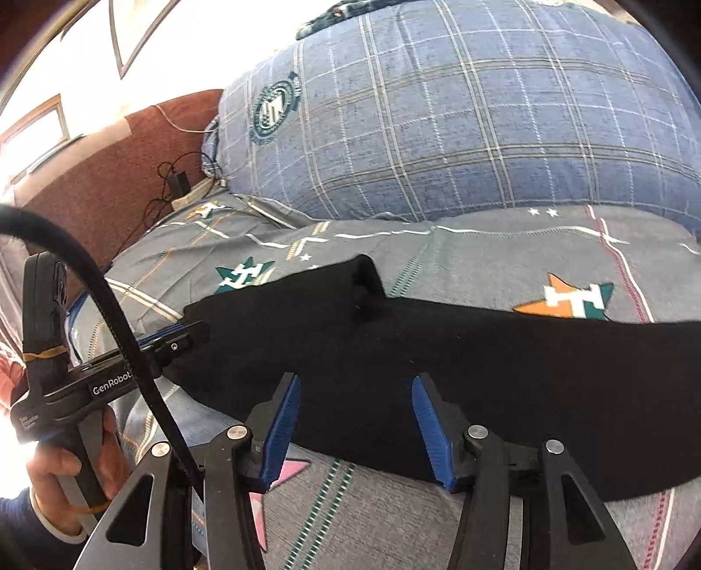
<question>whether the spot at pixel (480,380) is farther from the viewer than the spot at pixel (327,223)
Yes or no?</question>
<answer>no</answer>
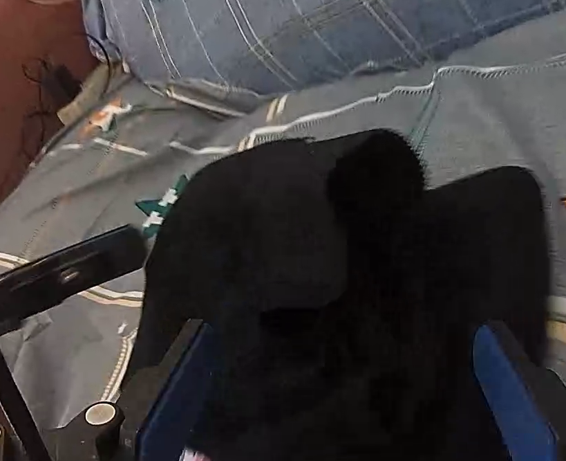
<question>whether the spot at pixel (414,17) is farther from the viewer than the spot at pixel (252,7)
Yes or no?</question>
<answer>no</answer>
